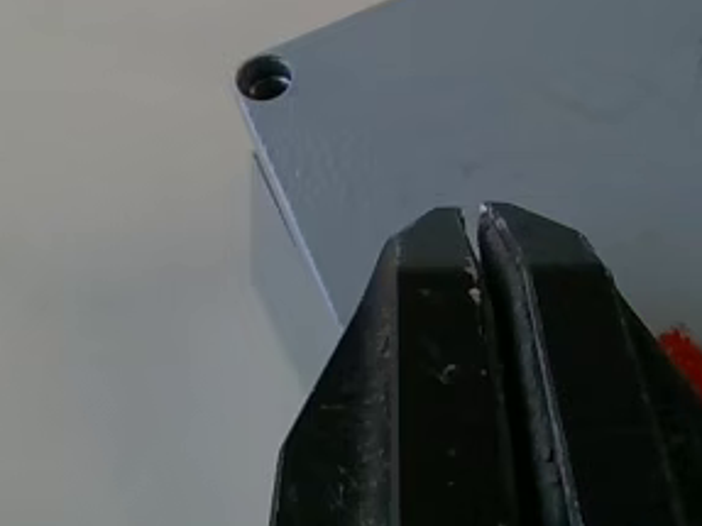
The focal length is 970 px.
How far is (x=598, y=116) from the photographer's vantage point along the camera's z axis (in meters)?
0.12

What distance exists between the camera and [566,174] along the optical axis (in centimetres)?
11.9

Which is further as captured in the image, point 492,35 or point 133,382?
point 133,382

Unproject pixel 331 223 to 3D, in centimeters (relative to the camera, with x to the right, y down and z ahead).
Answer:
(-0.2, -0.5, 11.8)

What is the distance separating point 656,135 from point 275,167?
4.9cm

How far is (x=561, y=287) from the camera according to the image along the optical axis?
2.94 inches

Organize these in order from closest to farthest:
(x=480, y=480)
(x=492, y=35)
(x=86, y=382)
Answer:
1. (x=480, y=480)
2. (x=492, y=35)
3. (x=86, y=382)

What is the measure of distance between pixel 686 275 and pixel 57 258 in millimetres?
111

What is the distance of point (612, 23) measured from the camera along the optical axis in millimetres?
127

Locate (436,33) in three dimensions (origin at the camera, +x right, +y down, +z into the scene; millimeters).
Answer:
(12, -31, 129)

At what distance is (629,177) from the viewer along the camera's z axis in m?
0.12

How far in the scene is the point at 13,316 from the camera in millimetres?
170

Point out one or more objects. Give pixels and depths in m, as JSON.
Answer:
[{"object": "lid", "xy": [573, 148], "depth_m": 0.121}]

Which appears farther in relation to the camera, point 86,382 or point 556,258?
point 86,382

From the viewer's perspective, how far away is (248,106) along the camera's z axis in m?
0.13

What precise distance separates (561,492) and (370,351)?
0.02 m

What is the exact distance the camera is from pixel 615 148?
0.394 ft
